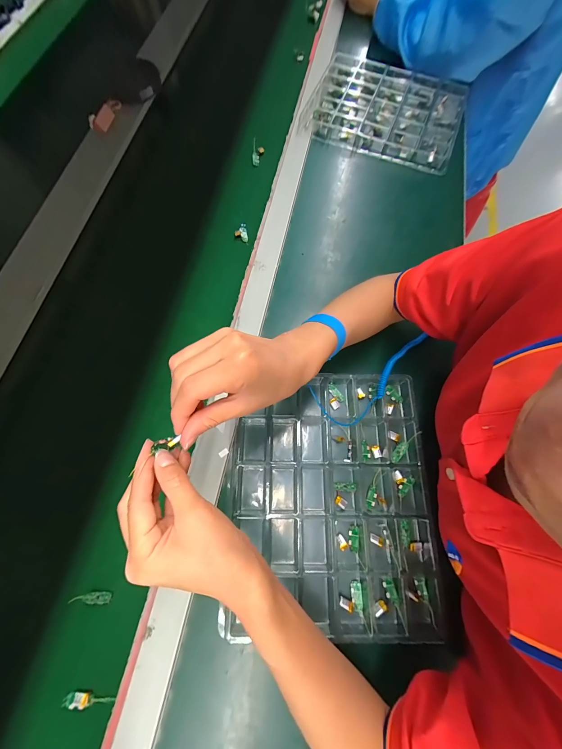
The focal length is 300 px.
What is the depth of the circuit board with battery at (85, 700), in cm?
31.1
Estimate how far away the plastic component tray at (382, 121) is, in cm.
62.2
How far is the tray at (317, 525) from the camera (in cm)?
37.2
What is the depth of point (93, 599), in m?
0.331
